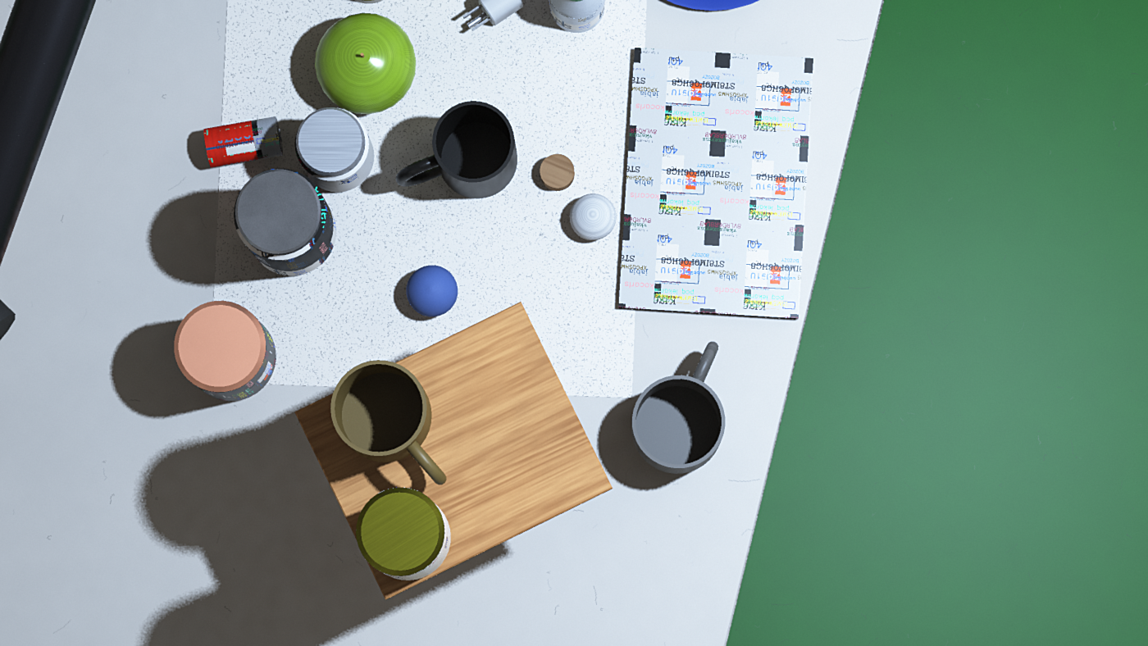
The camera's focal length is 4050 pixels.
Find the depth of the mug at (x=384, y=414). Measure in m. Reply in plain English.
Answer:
It's 3.13 metres away.
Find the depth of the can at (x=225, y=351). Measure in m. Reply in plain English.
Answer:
It's 3.25 metres away.
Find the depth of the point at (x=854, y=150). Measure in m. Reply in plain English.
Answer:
It's 4.17 metres away.
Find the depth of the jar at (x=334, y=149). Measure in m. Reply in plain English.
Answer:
It's 3.28 metres away.
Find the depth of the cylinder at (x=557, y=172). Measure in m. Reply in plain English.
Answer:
It's 3.36 metres away.
